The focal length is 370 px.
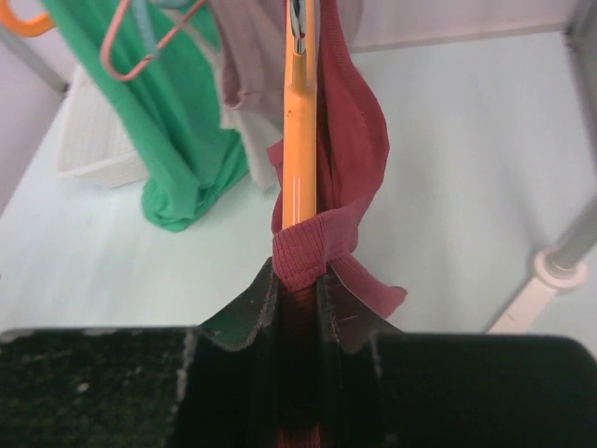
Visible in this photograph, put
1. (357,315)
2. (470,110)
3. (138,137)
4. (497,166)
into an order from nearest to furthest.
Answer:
(357,315)
(138,137)
(497,166)
(470,110)

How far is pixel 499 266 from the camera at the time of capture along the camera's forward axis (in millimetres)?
491

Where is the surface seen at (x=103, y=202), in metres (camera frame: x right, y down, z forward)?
(-0.396, -0.049, 0.719)

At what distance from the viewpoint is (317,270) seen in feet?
0.393

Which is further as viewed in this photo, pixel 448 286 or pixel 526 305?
pixel 448 286

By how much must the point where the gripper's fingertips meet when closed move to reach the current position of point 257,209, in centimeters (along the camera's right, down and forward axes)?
(-7.5, -4.6, 47.5)

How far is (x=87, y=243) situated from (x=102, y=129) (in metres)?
0.255

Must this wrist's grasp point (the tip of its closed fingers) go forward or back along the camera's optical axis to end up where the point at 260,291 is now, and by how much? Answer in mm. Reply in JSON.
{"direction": "back", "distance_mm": 40}

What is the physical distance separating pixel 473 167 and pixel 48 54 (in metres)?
0.999

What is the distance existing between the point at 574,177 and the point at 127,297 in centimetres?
71.6

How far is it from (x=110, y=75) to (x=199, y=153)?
16.7cm

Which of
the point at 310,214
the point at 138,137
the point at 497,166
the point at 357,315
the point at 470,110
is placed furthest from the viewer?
the point at 470,110

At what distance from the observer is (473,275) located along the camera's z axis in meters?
0.493

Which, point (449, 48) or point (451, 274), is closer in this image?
point (451, 274)

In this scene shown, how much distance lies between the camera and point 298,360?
112 mm

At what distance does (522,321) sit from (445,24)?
55.2 cm

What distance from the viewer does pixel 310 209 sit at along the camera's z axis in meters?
0.123

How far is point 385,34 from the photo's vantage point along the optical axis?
2.353 feet

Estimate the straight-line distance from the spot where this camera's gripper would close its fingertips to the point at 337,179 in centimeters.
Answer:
4.6

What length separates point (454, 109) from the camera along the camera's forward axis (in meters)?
0.620

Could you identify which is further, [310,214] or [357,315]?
[310,214]

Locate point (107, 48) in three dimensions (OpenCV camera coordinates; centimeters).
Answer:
(-17.7, -16.2, 32.8)

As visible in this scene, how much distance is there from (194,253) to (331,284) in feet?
1.755

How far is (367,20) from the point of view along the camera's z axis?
699 mm

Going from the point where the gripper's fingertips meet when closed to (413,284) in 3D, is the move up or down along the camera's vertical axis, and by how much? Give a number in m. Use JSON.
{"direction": "down", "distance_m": 0.063}

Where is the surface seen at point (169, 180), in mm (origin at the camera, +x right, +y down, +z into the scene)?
(-178, -61, 485)

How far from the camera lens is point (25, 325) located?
629 mm
